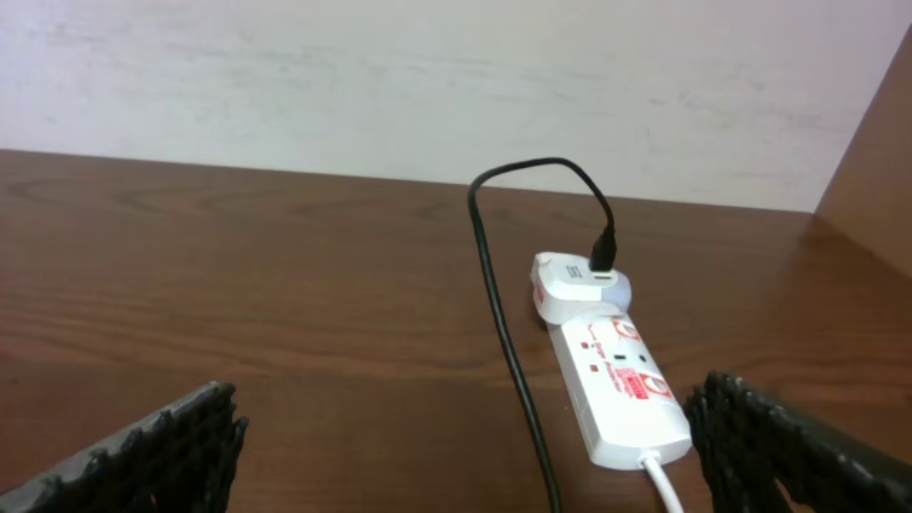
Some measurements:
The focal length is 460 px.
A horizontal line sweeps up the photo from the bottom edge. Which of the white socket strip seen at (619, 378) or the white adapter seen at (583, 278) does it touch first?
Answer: The white socket strip
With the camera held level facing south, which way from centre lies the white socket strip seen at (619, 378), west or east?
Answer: West
